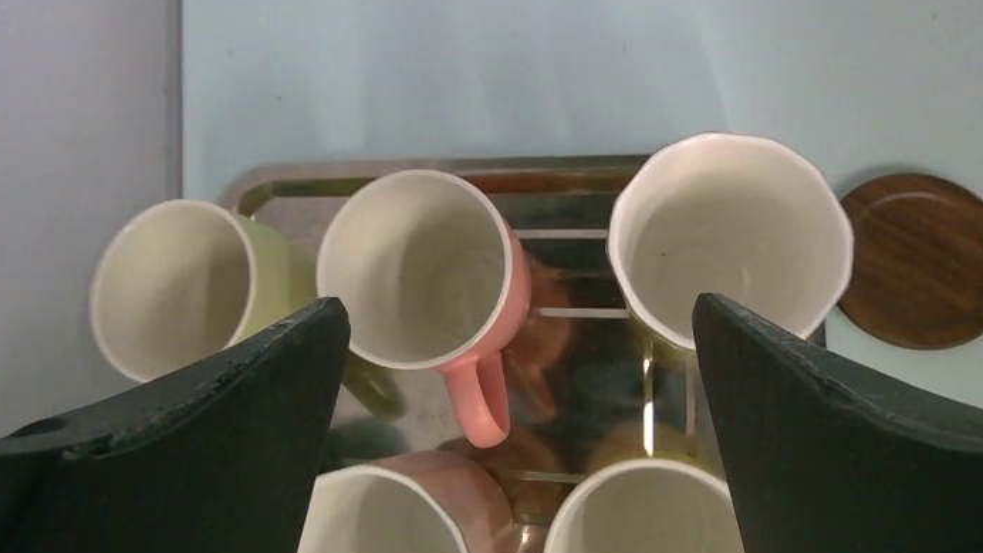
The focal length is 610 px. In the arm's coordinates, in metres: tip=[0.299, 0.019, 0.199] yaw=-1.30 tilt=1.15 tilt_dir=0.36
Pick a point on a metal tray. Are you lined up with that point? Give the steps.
Metal tray: at (605, 400)
Spot straight below the gripper: (591, 362)
Offset right in the image ~ 0.007 m
Offset up in the image ~ -0.020 m
Image right, in the arm's axes = (cos(yaw), sin(yaw)) = (cos(-1.30), sin(-1.30)) = (0.267, -0.964)
Image up, in the arm's axes = (-sin(yaw), cos(yaw)) = (0.964, 0.267)
Move = offset right * image right + offset up * image up = 0.007 * (0.267, -0.964) + (-0.020) * (0.964, 0.267) = (-0.017, -0.012) m
New position = tip + move = (0.299, 0.019) + (-0.017, -0.012) = (0.282, 0.007) m
Length of the move = sqrt((-0.017)**2 + (-0.012)**2) = 0.021 m
Lined up (within 0.02 m)? 0.021 >= 0.02, so no
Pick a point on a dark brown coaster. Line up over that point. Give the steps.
Dark brown coaster: at (928, 296)
Spot straight below the gripper: (591, 362)
Offset right in the image ~ 0.168 m
Offset up in the image ~ 0.029 m
Image right, in the arm's axes = (cos(yaw), sin(yaw)) = (cos(-1.30), sin(-1.30)) = (0.267, -0.964)
Image up, in the arm's axes = (-sin(yaw), cos(yaw)) = (0.964, 0.267)
Move = offset right * image right + offset up * image up = 0.168 * (0.267, -0.964) + 0.029 * (0.964, 0.267) = (0.073, -0.154) m
New position = tip + move = (0.299, 0.019) + (0.073, -0.154) = (0.372, -0.135) m
Length of the move = sqrt(0.073**2 + (-0.154)**2) = 0.170 m
Already lined up (within 0.02 m)? 0.170 >= 0.02, so no
